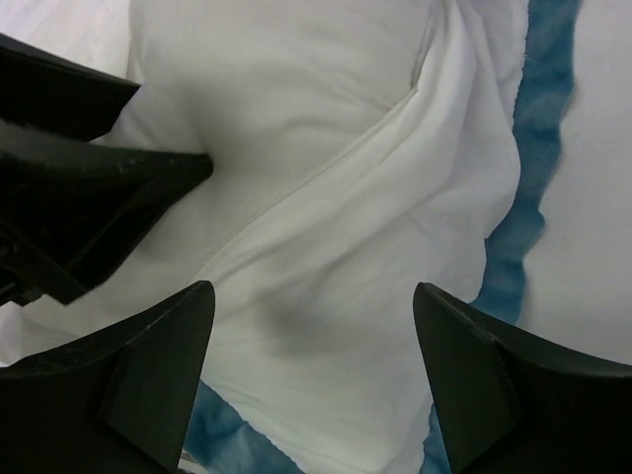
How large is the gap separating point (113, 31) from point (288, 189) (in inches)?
4.82

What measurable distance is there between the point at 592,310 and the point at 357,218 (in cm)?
19.9

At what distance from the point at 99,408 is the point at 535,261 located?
0.944ft

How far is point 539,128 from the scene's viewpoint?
0.858 feet

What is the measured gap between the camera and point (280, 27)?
176 millimetres

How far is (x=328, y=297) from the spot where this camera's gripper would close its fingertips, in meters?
0.037

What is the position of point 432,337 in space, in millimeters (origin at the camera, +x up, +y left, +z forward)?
(-32, -37, 122)

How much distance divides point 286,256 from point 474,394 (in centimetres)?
10.5

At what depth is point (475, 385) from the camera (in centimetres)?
8.9

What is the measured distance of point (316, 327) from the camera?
18.5 centimetres

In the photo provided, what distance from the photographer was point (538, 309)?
277 mm

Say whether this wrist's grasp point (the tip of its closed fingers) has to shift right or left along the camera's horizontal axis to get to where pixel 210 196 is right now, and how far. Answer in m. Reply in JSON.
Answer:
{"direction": "left", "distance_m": 0.048}

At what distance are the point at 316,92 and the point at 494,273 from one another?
0.603 feet

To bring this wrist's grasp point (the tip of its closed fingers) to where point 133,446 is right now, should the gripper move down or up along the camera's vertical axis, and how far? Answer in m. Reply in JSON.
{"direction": "down", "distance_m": 0.029}

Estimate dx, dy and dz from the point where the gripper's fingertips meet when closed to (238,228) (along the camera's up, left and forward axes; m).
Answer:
(0.022, 0.033, 0.037)

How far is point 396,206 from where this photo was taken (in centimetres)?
18.5

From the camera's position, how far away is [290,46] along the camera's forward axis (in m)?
0.174

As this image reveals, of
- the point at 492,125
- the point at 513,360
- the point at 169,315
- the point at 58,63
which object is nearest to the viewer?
the point at 513,360

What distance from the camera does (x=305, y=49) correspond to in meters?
0.175

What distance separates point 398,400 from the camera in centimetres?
19.8

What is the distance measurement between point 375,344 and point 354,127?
0.104 m

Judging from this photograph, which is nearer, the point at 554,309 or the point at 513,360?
the point at 513,360

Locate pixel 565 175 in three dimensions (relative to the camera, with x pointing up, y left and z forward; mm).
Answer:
(43, -178, 273)

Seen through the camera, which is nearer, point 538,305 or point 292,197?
point 292,197

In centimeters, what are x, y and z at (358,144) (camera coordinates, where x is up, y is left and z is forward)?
(4.2, -2.1, 17.9)

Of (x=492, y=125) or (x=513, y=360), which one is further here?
(x=492, y=125)

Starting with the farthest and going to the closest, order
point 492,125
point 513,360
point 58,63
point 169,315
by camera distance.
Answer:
point 492,125 → point 58,63 → point 169,315 → point 513,360
